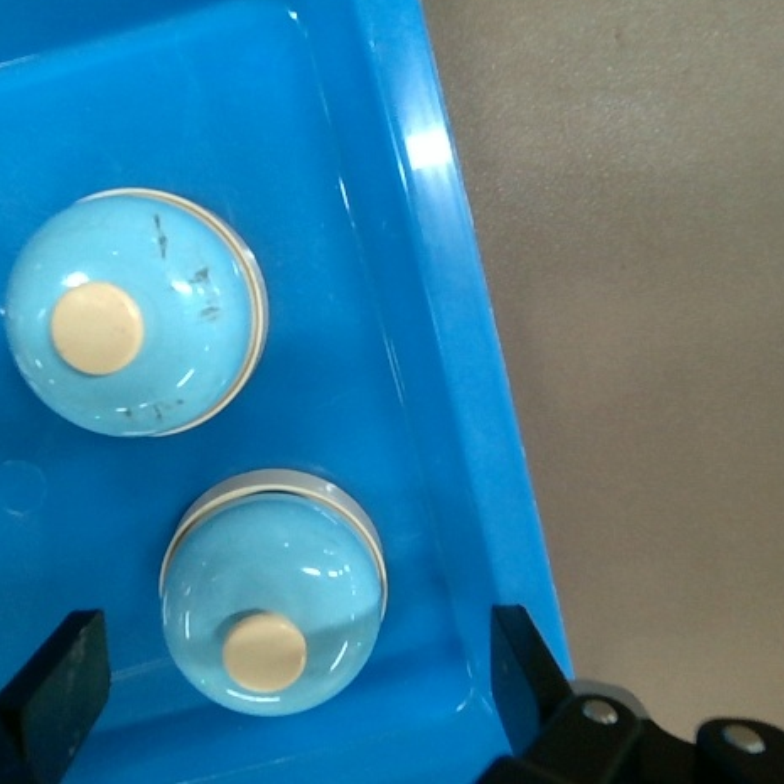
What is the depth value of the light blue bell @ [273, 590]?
That's 6.3 inches.
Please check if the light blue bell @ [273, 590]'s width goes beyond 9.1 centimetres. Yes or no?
No
